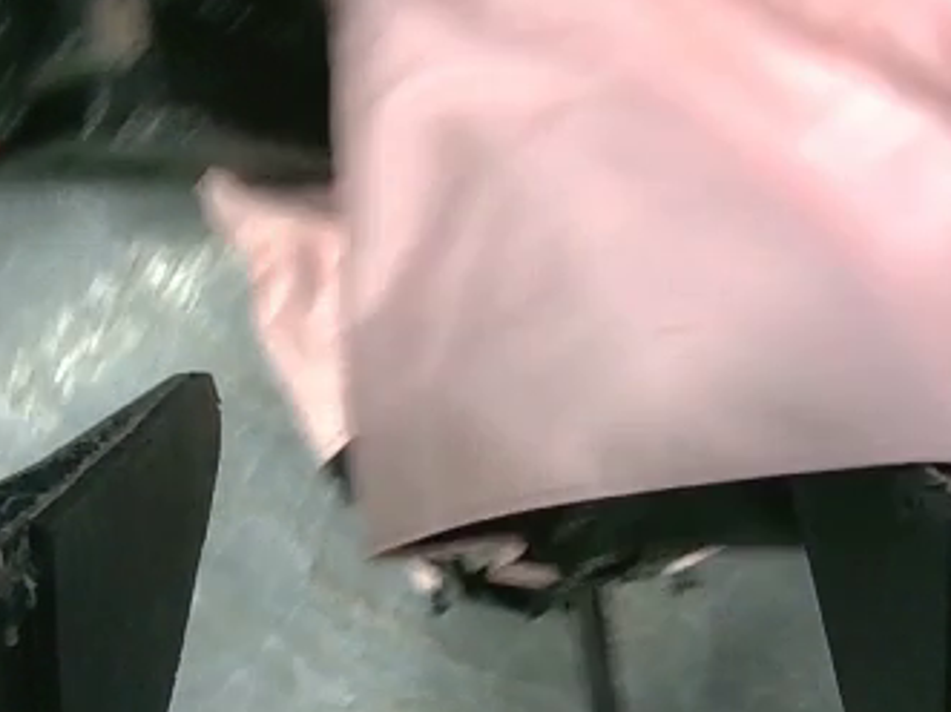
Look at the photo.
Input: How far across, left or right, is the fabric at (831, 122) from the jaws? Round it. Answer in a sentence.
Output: Taken left-right from the claw, the fabric at (831, 122) is located 6 cm to the right.
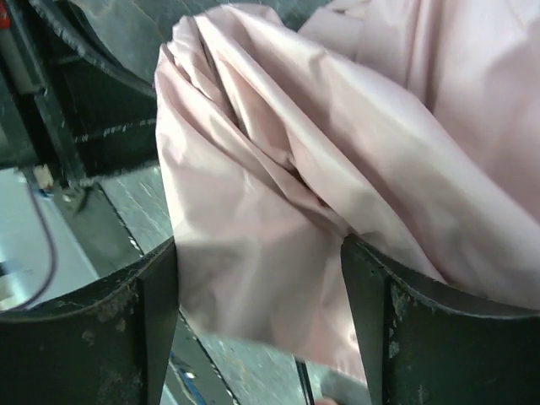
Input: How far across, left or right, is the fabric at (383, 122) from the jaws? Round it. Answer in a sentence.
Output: Taken left-right from the claw, the fabric at (383, 122) is located 5 cm to the right.
